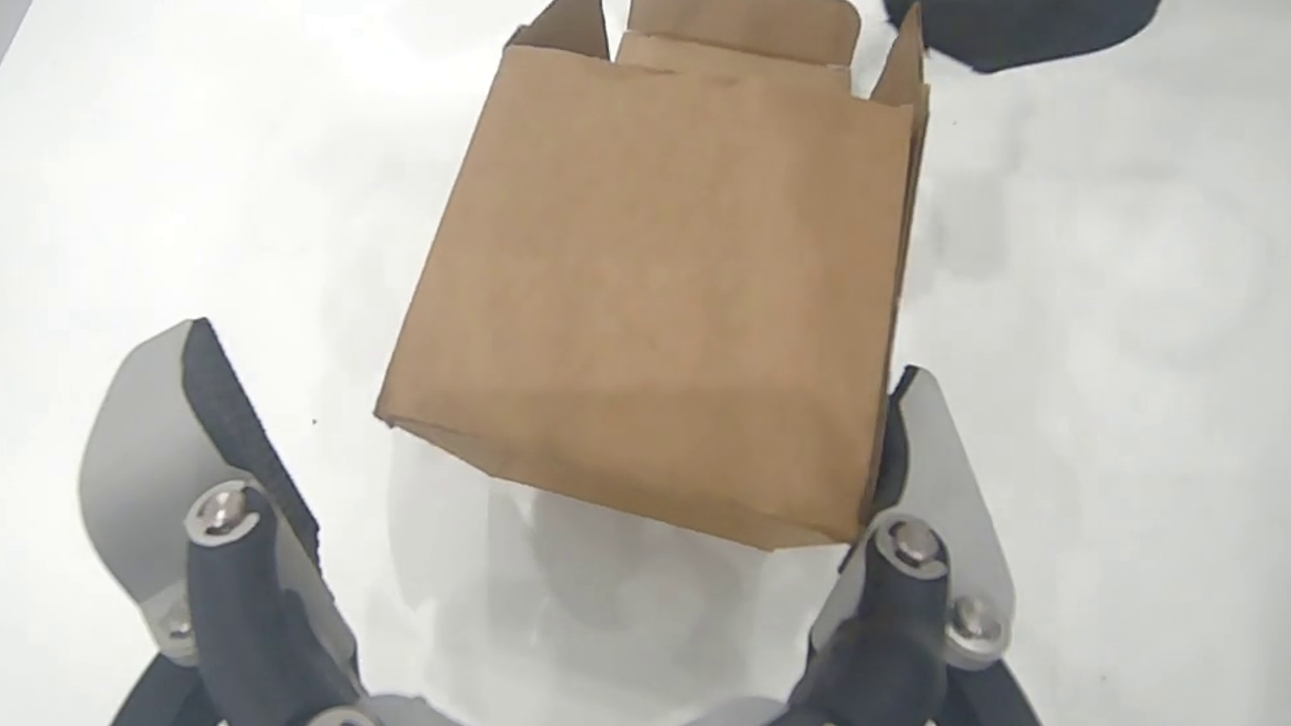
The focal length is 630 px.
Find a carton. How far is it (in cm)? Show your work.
Pixel: (665, 292)
Edge pixels: (456, 179), (898, 300)
Size in the image = √((898 − 456)² + (300 − 179)²) = 458 px
True size ≈ 7.9 cm
Distance = focal length × true size / size in the image = 630 × 7.9 / 458 = 10.9 cm
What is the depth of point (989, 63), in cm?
14.2
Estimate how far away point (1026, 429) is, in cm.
16.8
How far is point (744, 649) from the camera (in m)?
0.16
